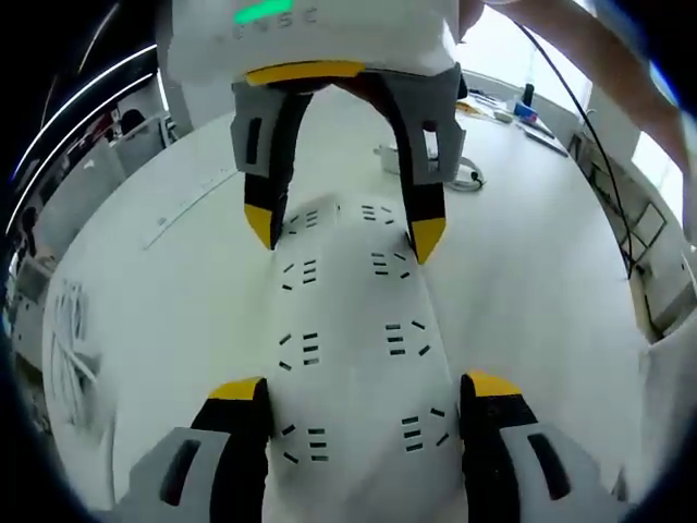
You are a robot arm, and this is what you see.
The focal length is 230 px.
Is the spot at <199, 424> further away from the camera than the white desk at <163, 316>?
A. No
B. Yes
A
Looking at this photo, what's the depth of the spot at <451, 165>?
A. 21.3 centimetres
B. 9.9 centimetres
B
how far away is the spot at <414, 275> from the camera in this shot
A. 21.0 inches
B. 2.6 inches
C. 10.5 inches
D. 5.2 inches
D
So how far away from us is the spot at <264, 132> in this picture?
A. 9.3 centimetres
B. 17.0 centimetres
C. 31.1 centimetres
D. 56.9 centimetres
A
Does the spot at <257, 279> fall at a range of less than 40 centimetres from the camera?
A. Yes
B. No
A
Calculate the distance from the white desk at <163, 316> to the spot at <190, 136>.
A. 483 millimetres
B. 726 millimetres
B
